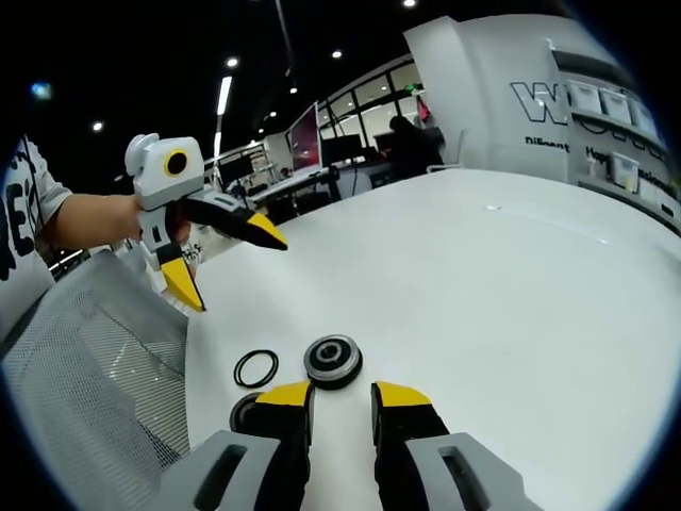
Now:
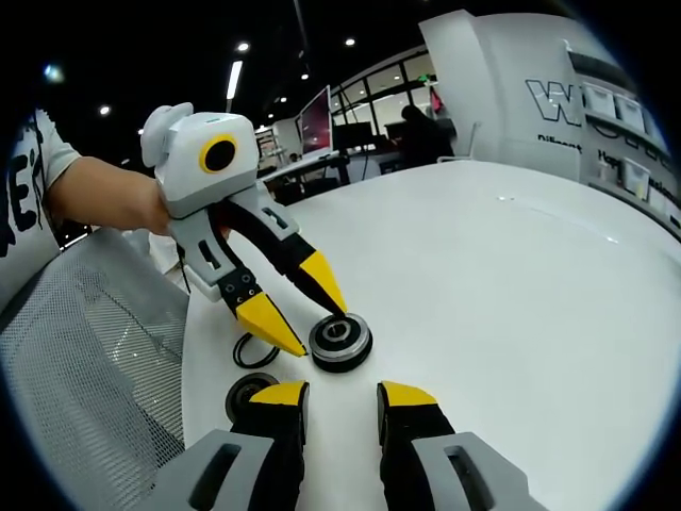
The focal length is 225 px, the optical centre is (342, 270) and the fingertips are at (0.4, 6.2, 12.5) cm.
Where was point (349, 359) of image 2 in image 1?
[341, 378]
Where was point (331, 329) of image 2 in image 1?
[323, 350]
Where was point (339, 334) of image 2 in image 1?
[331, 355]
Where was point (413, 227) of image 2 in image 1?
[402, 243]
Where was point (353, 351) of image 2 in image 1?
[345, 370]
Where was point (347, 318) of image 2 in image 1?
[338, 340]
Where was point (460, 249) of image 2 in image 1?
[448, 263]
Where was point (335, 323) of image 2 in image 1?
[327, 344]
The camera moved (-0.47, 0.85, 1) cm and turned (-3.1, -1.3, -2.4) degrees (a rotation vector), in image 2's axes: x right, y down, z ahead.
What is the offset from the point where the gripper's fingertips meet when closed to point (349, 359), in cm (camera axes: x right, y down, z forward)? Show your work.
Same point in image 1: (341, 378)
Lens distortion: small
Corrected for the turn = (341, 378) rotated by (3.1, 1.3, 2.4) degrees = (342, 363)
Parallax in x = 342 - 349 = -7 px, too small to triangulate
Depth ~ 13.3 cm
Right of the camera ~ 0.4 cm
Down from the camera ~ 5.6 cm
From the fingertips = (right, down, depth) - fingertips = (0.4, 5.6, 13.3) - (0.4, 6.2, 12.5) = (0.0, -0.6, 0.8) cm
Is that point where the fingertips would close? maybe
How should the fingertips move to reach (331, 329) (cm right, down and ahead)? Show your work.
Same point in image 1: (323, 350)
Lens distortion: small
Corrected for the turn = (323, 350) rotated by (3.1, 1.3, 2.4) degrees = (325, 336)
Parallax in y = 336 - 329 = 7 px, too small to triangulate
Depth ~ 15.0 cm
Right of the camera = (x - centre x) * depth / focal length = (331 - 342) * 15.0 / 225 = -0.7 cm
Down from the camera = (y - centre y) * depth / focal length = (329 - 270) * 15.0 / 225 = 3.9 cm
From the fingertips = (right, down, depth) - fingertips = (-0.7, 3.9, 15.0) - (0.4, 6.2, 12.5) = (-1.1, -2.3, 2.5) cm
Is that point where the fingertips would close? no
